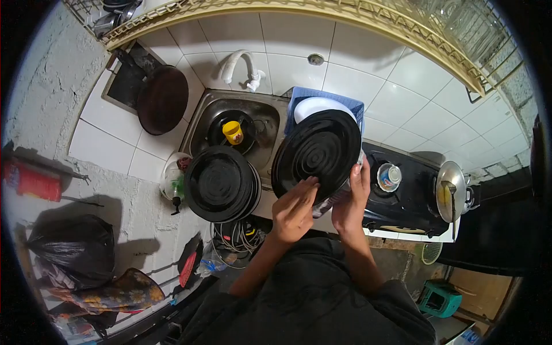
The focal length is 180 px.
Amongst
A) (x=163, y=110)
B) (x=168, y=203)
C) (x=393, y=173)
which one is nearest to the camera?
(x=163, y=110)

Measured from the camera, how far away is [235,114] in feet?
2.682

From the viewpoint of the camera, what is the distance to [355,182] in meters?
0.264

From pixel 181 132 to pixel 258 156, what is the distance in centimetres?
38.8

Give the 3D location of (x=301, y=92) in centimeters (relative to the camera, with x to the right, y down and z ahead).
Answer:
(10.6, -29.7, 65.4)

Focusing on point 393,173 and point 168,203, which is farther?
point 168,203

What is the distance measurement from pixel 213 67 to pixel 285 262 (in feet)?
2.498

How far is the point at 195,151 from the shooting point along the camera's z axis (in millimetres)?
852

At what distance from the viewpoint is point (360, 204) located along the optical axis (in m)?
0.267

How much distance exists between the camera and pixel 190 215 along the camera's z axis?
96.1cm

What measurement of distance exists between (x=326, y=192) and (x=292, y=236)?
108mm

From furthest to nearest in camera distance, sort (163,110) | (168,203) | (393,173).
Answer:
(168,203) > (393,173) > (163,110)

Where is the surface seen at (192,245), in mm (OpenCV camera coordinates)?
(-521, 494, 955)

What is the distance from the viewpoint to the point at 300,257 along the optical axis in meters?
0.441

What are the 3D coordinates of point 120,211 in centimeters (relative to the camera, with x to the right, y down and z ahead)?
(-54.6, 15.3, 43.2)

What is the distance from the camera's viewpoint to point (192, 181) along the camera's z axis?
0.537 meters

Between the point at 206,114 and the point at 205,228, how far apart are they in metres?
0.804

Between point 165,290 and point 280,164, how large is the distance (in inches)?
40.50

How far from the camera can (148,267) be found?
1.871ft

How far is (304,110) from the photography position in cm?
59.0

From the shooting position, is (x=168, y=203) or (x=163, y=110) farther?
(x=168, y=203)

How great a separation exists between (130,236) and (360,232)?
765 millimetres
